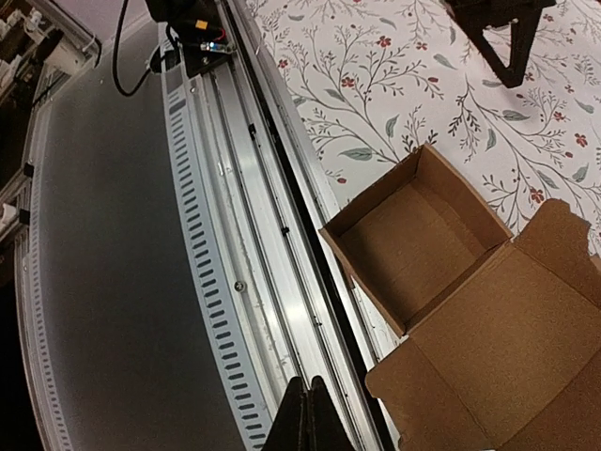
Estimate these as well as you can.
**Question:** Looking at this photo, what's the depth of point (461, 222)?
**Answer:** 0.265 meters.

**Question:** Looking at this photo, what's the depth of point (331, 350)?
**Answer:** 0.272 meters.

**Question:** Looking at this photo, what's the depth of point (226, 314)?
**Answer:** 0.307 meters.

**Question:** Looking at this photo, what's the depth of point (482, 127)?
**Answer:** 0.280 meters.

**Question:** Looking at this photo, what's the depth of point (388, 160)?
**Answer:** 0.301 meters.

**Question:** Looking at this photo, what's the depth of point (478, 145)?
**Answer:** 0.278 meters.

